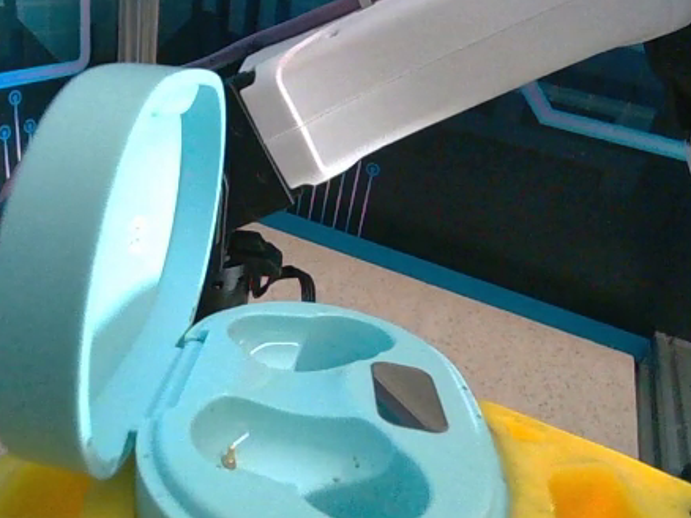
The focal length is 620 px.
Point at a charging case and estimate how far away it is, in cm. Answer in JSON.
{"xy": [313, 447], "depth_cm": 6.8}
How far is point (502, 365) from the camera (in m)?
0.595
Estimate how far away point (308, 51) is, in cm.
24.0
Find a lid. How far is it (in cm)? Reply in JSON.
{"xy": [123, 313], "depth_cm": 8.3}
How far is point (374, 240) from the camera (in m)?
0.805
